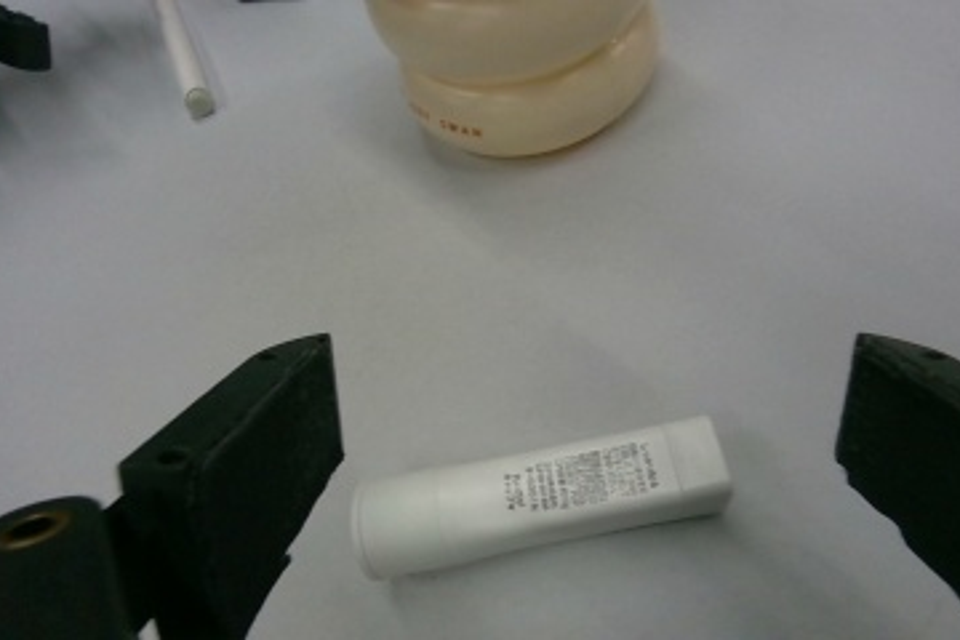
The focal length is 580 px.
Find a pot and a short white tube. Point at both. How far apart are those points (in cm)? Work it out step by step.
Pot: pixel (526, 70), depth ≈ 18.5 cm
Short white tube: pixel (542, 494), depth ≈ 13.6 cm
Difference across the image ≈ 12.1 cm
Depth difference = 18.5 - 13.6 = 4.9 cm
Total distance = sqrt(difference across the image^2 + depth difference^2) = sqrt(12.1^2 + 4.9^2) = 13.1 cm
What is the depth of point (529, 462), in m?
0.14
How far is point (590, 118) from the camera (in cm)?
20.7
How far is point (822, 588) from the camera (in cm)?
13.1
